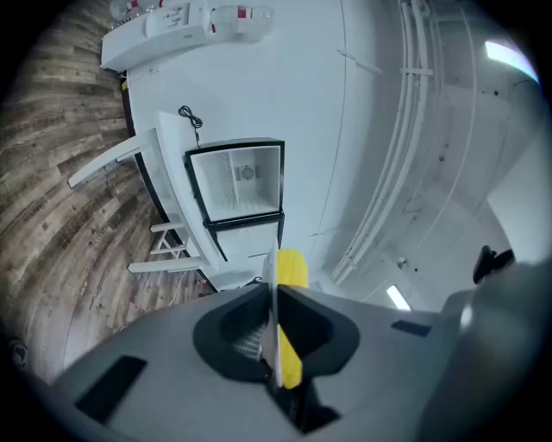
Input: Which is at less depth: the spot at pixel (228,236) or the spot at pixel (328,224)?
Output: spot at pixel (228,236)
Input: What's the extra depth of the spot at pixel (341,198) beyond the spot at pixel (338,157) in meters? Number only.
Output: 0.45
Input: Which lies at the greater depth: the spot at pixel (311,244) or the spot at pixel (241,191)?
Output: spot at pixel (311,244)
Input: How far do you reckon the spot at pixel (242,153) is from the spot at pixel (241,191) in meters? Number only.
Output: 0.26
